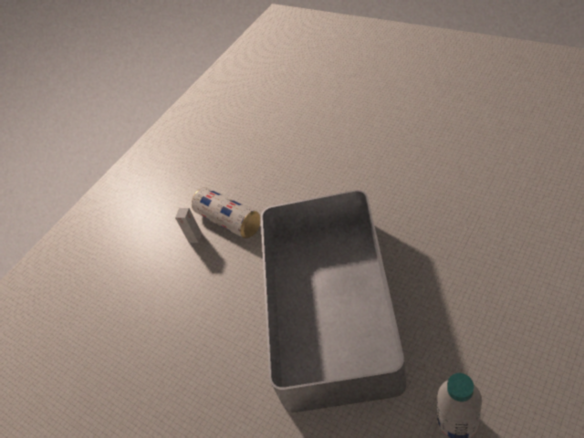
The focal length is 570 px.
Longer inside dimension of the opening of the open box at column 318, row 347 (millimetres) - 322 mm
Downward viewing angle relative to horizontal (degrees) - 49 degrees
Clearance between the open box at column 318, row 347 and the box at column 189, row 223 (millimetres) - 140 mm
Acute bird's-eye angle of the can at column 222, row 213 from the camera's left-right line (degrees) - 38 degrees
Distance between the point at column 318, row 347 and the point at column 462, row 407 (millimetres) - 256 mm
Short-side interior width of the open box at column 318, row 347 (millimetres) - 176 mm
